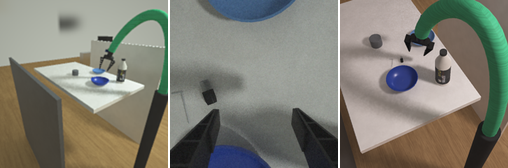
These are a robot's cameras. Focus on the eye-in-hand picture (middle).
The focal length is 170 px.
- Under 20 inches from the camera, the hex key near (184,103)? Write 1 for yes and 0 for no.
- 1
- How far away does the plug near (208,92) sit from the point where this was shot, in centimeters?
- Somewhere near 22.8 centimeters.
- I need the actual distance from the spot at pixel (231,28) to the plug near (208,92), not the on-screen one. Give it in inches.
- It's about 3.7 inches.
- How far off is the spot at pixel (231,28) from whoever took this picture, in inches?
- Maybe 8.8 inches.
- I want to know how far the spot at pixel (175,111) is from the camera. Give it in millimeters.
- The camera is 259 millimeters from the spot at pixel (175,111).
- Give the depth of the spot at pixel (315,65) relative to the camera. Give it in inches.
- Close to 8.1 inches.
